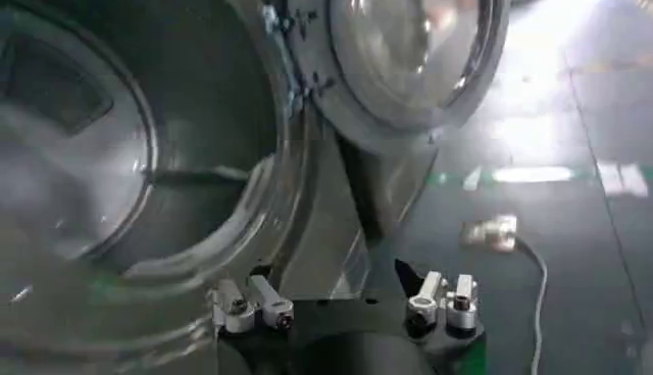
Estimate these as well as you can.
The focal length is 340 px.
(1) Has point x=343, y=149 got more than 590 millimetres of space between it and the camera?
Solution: yes
